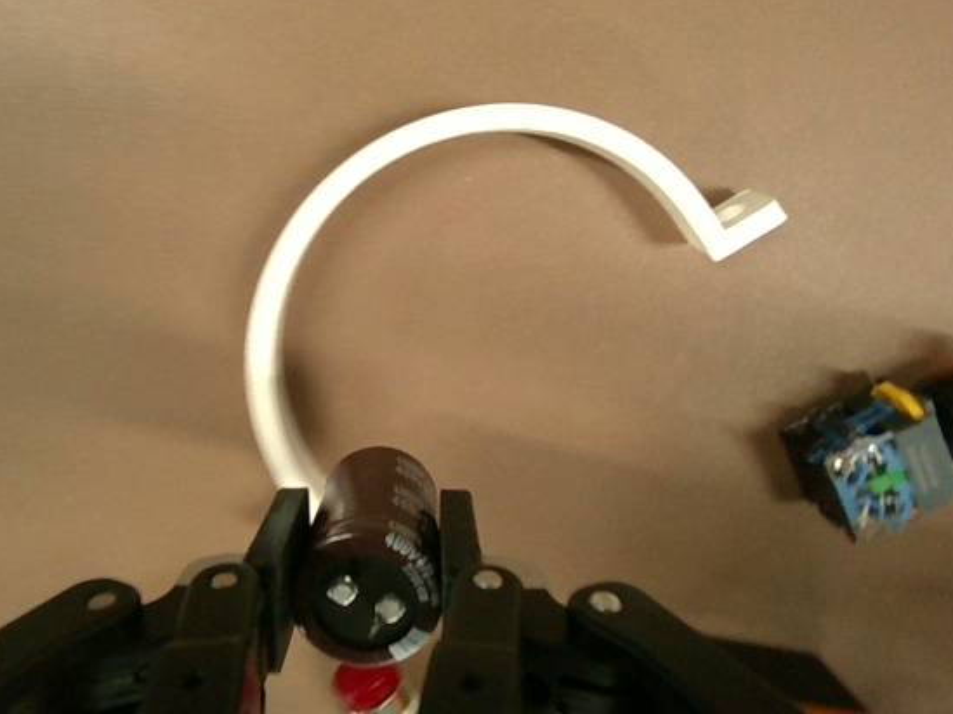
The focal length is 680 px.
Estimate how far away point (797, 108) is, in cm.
21.9
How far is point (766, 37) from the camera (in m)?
0.214
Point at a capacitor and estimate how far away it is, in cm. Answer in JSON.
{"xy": [368, 579], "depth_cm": 12.9}
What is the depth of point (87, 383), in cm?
22.8
